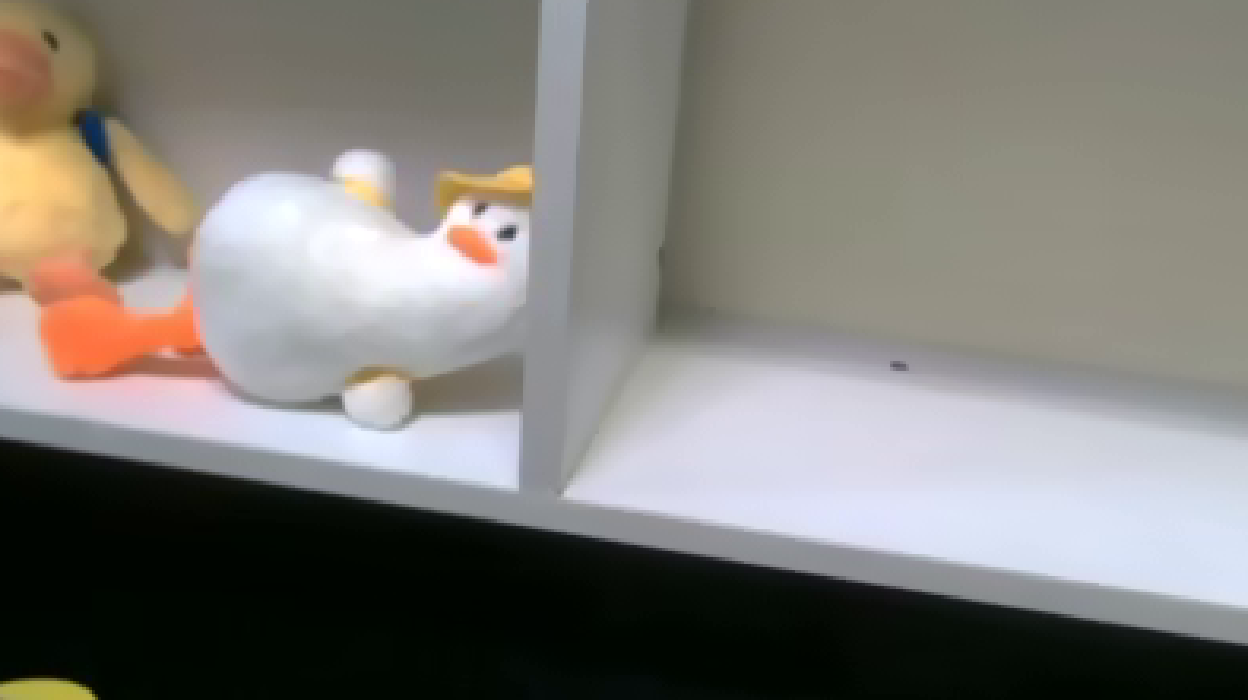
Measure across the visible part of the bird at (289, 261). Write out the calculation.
Physical size: about 7.6 cm
Edge pixels: (275, 401), (298, 174)
Apparent size = sqrt((298 - 275)^2 + (401 - 174)^2) = 228 px
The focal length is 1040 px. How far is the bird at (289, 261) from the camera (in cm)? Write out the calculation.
Depth = focal length * physical size / apparent size = 1040 * 7.6 / 228 = 34.7 cm
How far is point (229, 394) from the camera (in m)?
0.35
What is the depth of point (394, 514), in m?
0.47
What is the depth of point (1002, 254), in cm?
43.7
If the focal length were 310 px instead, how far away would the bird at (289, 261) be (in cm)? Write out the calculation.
Depth = focal length * physical size / apparent size = 310 * 7.6 / 228 = 10.3 cm
